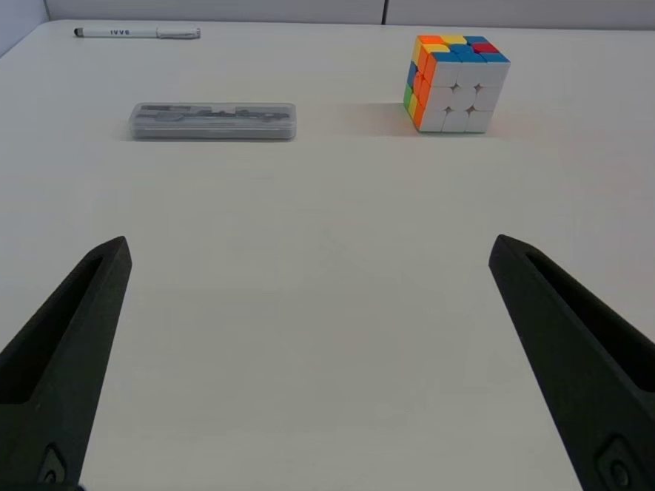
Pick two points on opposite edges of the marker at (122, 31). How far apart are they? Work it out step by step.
Actual span ≈ 14.7 cm
Edges: (74, 31), (200, 33)
Apparent span = √((200 − 74)² + (33 − 31)²) = 126 px
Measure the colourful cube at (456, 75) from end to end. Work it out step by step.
Actual span ≈ 7.3 cm
Edges: (456, 131), (457, 35)
Apparent span = √((457 − 456)² + (131 − 35)²) = 96 px
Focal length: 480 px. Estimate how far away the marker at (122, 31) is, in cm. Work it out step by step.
Distance from the camera = focal length × actual span ÷ apparent span = 480 × 14.7 ÷ 126 = 56.0 cm
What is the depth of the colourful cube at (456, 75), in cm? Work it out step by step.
Distance from the camera = focal length × actual span ÷ apparent span = 480 × 7.3 ÷ 96 = 36.5 cm
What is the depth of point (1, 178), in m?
0.320
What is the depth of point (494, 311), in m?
0.235
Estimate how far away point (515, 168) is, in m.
0.336
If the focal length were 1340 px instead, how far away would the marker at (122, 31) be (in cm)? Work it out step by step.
Distance from the camera = focal length × actual span ÷ apparent span = 1340 × 14.7 ÷ 126 = 156.3 cm
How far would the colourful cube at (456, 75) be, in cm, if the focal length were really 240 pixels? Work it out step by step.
Distance from the camera = focal length × actual span ÷ apparent span = 240 × 7.3 ÷ 96 = 18.2 cm
